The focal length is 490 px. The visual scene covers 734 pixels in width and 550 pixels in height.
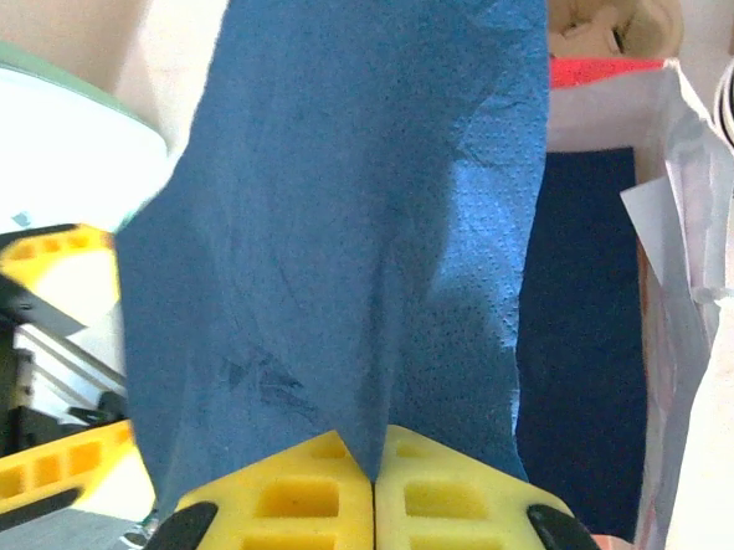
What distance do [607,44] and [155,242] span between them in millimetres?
348

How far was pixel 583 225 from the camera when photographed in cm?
24.6

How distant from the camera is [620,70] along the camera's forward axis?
144 mm

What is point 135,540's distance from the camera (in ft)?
1.68

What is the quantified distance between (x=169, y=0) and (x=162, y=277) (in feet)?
1.82

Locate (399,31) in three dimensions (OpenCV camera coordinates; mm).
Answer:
(6, -44, 89)

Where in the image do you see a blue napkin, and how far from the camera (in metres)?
(344,226), 0.089 metres

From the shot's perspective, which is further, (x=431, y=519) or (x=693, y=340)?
(x=693, y=340)

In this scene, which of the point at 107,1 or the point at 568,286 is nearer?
the point at 568,286

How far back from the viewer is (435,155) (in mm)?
87

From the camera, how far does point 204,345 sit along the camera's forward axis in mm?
143

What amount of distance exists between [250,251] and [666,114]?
0.14 meters

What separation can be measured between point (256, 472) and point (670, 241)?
15.2 cm

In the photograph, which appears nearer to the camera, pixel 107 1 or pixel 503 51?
pixel 503 51

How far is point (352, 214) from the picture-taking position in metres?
0.09

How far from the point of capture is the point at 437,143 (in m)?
0.09

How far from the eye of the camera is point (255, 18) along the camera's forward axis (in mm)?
111

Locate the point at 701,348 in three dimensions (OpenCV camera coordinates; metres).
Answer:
(0.093, 0.020, 0.135)
